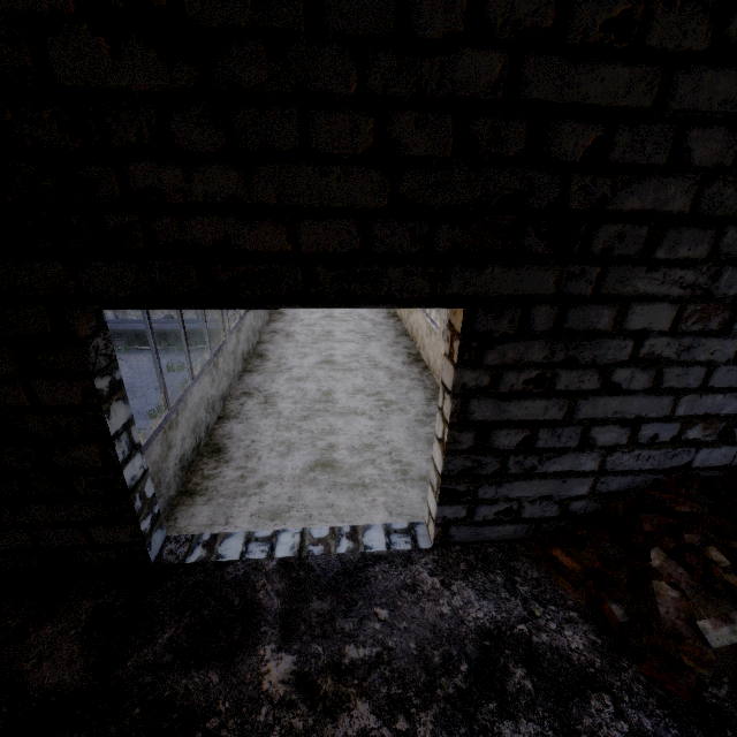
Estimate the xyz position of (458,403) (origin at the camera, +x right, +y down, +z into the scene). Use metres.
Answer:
(0.67, 0.26, 2.71)

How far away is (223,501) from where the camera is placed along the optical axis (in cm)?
378

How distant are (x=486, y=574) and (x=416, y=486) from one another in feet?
3.74

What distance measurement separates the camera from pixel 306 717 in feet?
7.25

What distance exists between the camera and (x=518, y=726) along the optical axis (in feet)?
7.22

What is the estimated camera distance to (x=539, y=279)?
7.79 ft

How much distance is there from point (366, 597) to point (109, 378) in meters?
2.50

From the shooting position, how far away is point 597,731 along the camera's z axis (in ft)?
7.16

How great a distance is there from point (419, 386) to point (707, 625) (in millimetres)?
4236

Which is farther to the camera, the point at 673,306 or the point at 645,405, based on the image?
the point at 645,405

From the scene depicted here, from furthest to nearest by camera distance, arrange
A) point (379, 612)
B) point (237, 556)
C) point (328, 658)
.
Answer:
point (237, 556) > point (379, 612) > point (328, 658)

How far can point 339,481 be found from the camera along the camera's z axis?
408cm

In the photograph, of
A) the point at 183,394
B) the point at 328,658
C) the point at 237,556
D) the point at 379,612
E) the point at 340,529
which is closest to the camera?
the point at 328,658

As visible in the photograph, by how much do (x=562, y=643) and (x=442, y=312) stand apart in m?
4.43

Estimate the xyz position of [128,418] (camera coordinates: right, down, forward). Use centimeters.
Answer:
(-181, 38, 278)

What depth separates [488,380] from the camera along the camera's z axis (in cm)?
265

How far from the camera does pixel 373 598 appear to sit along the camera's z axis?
2.89 metres

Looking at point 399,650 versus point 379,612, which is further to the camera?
point 379,612

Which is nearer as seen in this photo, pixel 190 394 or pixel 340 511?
pixel 340 511

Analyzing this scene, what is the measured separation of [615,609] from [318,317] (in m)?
8.32

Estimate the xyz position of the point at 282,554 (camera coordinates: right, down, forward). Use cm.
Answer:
(-75, 163, 322)

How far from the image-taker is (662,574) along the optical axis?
109 inches

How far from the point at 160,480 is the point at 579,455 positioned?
12.3 ft
